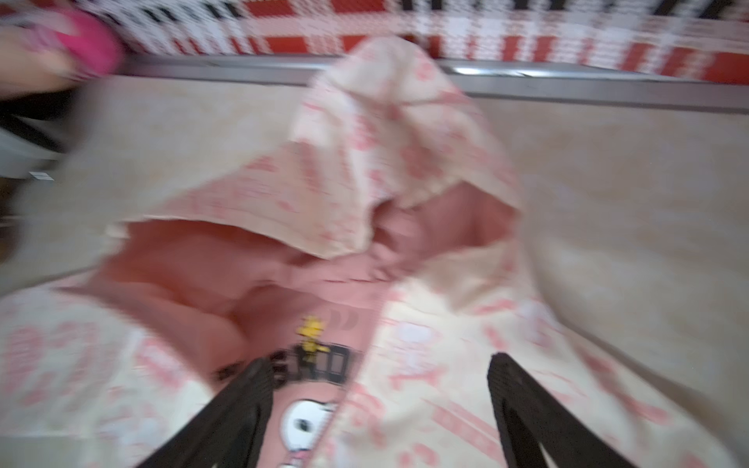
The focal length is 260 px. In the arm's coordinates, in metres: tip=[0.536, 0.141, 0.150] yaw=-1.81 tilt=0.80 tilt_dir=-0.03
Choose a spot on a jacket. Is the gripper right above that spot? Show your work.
Jacket: pixel (446, 365)
Going straight down, the gripper lands at: (409, 350)
Offset right in the picture ≈ 0.027 m
Offset up in the picture ≈ -0.009 m
Picture right, in the arm's axes = (cos(yaw), sin(yaw)) = (cos(-1.81), sin(-1.81)) = (-0.237, -0.972)
Picture up, in the arm's axes = (-sin(yaw), cos(yaw)) = (0.972, -0.237)
Move = offset right × picture right + offset up × picture up = 0.027 × (-0.237, -0.972) + (-0.009) × (0.972, -0.237) = (-0.015, -0.024) m
Goal = tip + move = (0.536, 0.141) + (-0.015, -0.024) = (0.521, 0.117) m
Distance to move = √((-0.015)² + (-0.024)²) = 0.028 m
Lined up (within 0.02 m)? 0.028 ≥ 0.02, so no
